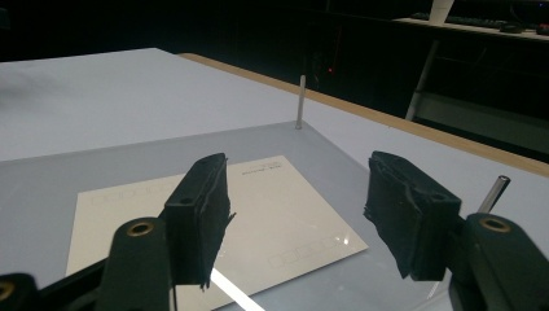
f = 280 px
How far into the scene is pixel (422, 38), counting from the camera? 3ft.
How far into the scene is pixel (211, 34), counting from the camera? 5ft.
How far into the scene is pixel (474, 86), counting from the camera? 5ft.
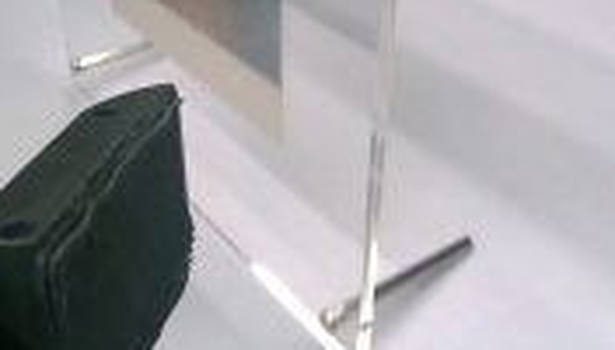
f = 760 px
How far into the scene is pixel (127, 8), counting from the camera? 1ft.
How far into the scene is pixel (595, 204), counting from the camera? 1ft.
